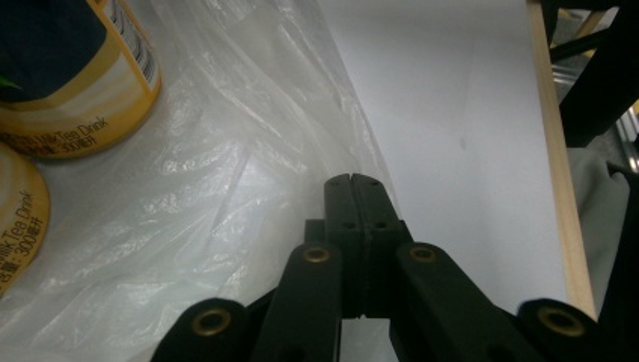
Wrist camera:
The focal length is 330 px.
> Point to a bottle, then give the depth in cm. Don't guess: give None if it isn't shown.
(x=71, y=83), 9.3 centimeters
